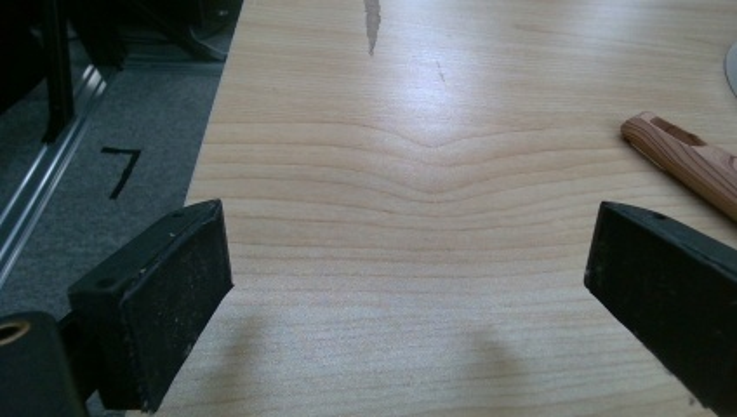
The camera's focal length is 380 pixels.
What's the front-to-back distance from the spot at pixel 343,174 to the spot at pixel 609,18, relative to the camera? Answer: 101 millimetres.
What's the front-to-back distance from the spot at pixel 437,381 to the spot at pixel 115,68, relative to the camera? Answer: 1086 millimetres.
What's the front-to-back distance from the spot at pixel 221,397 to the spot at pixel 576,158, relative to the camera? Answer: 66 millimetres.
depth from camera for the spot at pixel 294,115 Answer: 164 millimetres.
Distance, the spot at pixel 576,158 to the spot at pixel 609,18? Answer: 150 millimetres.
